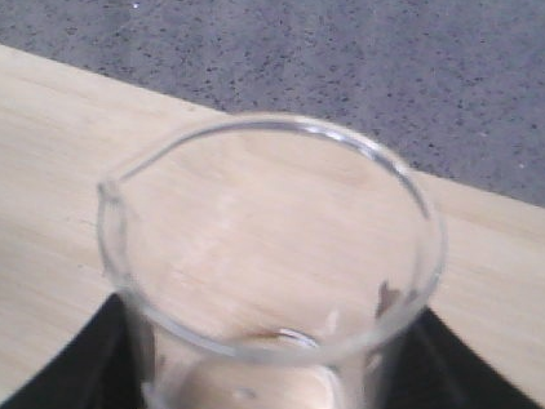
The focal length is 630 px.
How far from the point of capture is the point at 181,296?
0.460ft

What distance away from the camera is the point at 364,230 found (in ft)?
0.385

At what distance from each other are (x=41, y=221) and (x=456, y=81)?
0.193 meters

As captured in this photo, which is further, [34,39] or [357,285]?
[34,39]

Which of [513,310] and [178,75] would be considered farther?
[178,75]

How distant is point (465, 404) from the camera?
7.9 cm

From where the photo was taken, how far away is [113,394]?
9.2cm

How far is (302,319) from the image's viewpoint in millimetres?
144

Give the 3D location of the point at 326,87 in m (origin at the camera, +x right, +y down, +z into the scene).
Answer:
(0.023, -0.051, 0.273)

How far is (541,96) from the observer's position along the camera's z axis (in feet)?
0.914

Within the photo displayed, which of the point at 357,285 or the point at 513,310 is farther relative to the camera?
the point at 513,310

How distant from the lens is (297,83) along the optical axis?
0.901 ft

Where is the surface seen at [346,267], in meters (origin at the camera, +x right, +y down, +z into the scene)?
(0.015, 0.013, 0.131)

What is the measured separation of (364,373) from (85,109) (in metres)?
0.148

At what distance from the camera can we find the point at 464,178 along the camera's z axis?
0.753 feet

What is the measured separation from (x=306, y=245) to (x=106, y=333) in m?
0.047

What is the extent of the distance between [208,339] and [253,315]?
6.5 centimetres

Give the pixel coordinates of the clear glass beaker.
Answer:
(271, 296)
